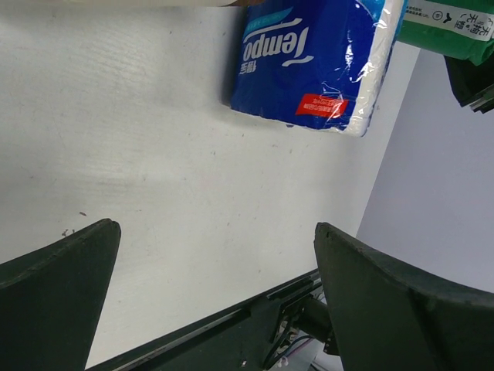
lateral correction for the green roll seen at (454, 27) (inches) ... right by 8
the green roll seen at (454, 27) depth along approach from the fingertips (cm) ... 21
